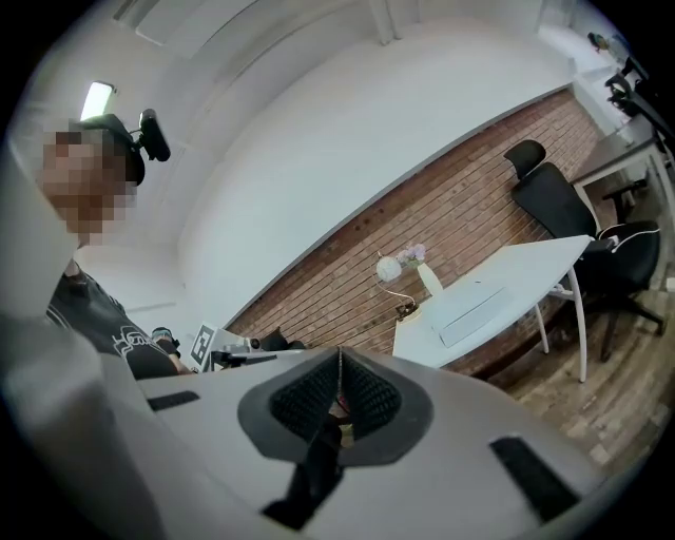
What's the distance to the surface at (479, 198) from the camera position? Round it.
About 30 in from the camera.

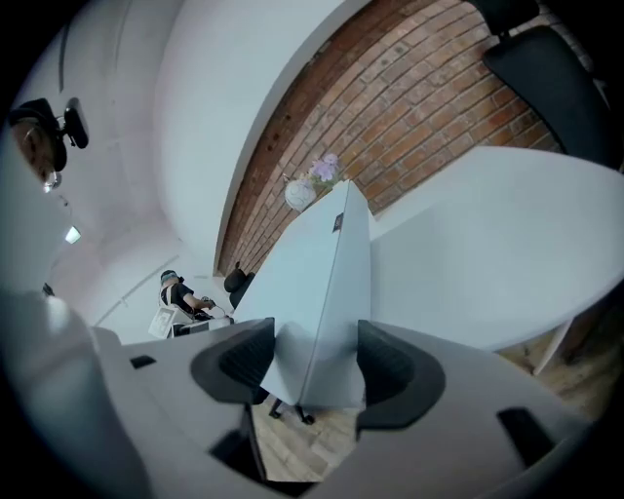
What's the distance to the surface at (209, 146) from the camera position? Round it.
About 27 in from the camera.

